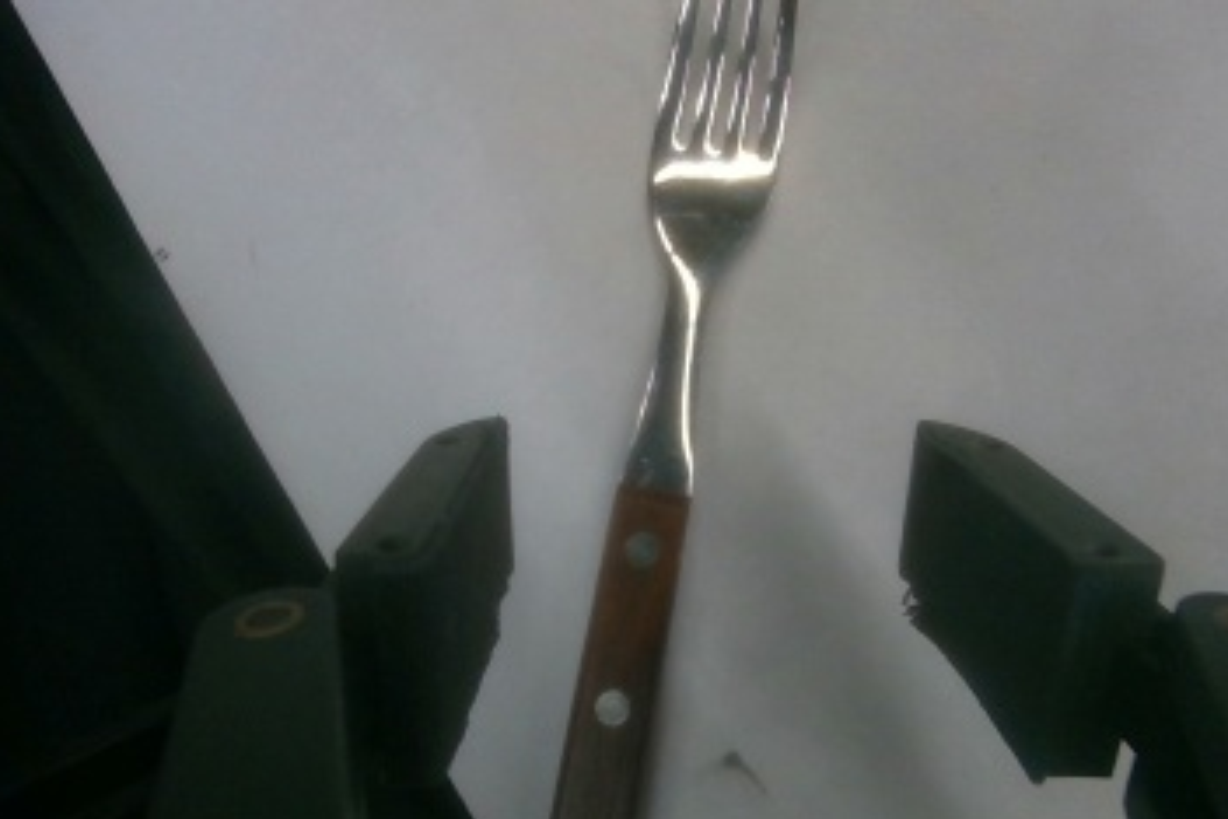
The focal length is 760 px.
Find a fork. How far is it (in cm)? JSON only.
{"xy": [718, 120], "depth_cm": 14.6}
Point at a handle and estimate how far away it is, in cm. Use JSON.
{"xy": [610, 715], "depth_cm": 12.9}
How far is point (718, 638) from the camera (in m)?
0.137
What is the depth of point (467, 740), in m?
0.139
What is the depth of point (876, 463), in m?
0.138
